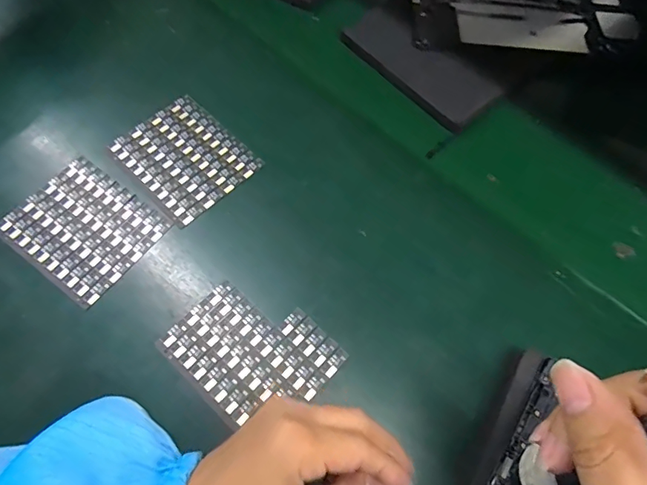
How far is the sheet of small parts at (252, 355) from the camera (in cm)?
30.3
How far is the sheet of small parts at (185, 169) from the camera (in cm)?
36.2
